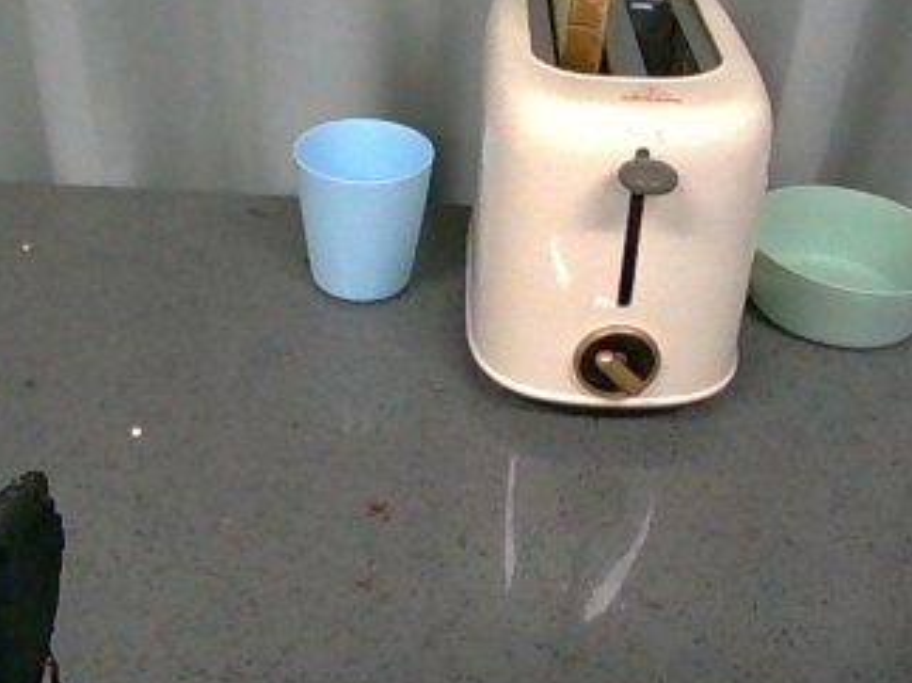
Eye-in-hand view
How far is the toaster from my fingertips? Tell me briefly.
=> Straight-line range from the fingertips to the toaster: 38.0 cm.
